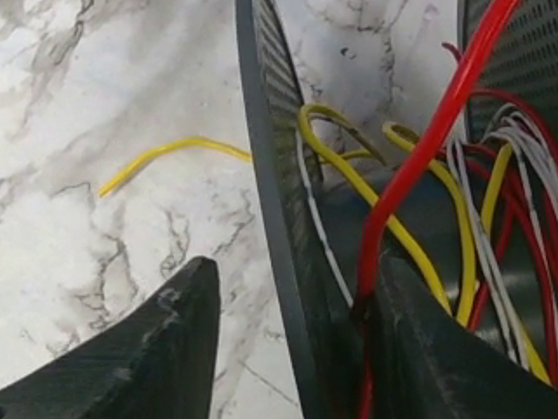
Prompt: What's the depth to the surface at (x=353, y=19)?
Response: I'd estimate 30 centimeters.

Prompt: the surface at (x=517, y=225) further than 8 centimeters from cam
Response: Yes.

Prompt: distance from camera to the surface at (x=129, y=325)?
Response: 11 centimeters, roughly.

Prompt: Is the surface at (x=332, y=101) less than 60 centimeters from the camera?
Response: Yes.

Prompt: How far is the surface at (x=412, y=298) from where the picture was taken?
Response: 12 centimeters, roughly.

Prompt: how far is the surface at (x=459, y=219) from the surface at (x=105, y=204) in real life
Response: roughly 19 centimeters

